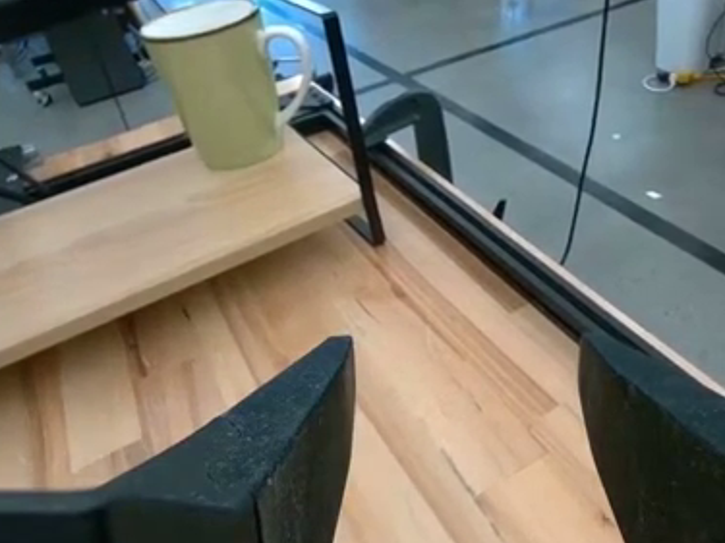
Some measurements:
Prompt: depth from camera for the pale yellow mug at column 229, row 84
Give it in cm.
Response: 48.7

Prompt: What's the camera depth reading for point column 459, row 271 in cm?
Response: 45.7

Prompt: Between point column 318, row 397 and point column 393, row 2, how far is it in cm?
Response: 418.7

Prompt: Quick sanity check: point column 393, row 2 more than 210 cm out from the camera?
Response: yep

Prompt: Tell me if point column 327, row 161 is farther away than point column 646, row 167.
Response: nope

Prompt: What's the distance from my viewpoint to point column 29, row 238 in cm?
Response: 50.7

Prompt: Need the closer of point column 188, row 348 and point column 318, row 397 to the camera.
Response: point column 318, row 397

